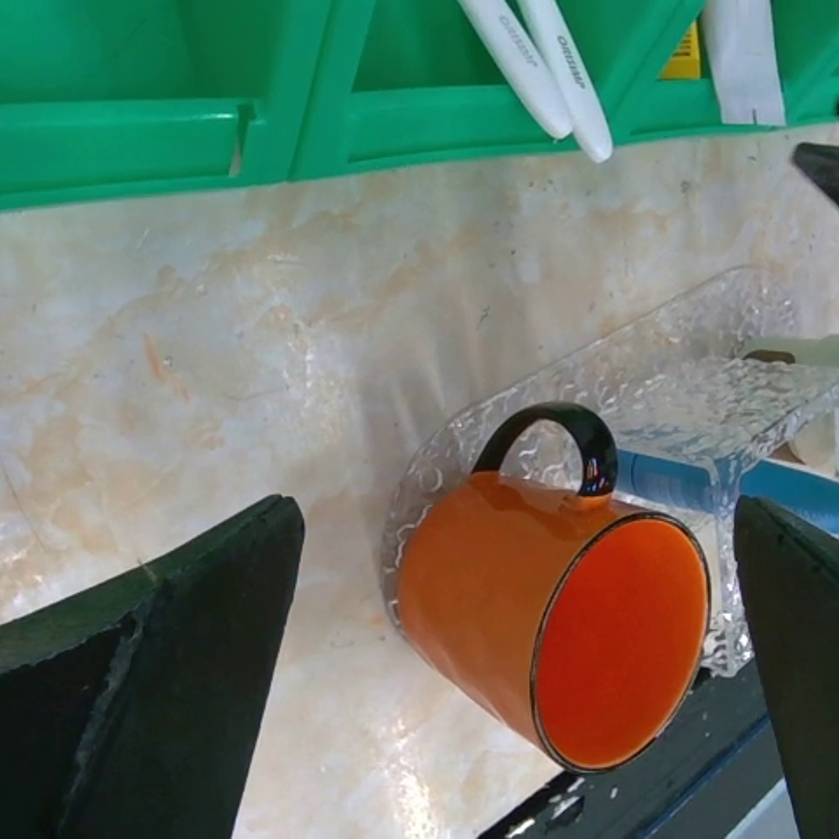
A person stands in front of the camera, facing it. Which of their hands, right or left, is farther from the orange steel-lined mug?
right
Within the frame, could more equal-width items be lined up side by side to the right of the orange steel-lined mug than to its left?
no
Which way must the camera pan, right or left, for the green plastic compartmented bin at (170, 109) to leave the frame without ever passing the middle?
right
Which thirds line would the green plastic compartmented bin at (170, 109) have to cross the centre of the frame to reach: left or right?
right
